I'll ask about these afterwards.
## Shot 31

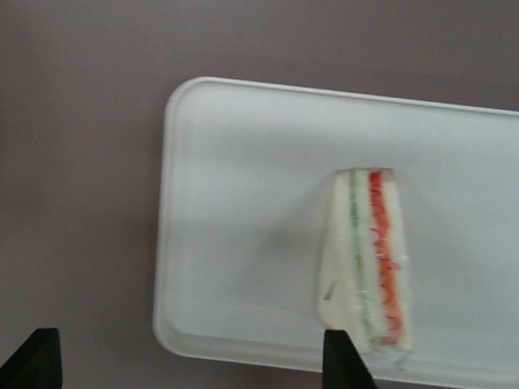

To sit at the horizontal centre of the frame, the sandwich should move left.
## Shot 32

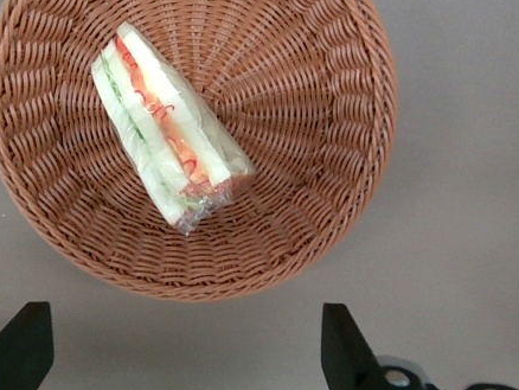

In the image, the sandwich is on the left.
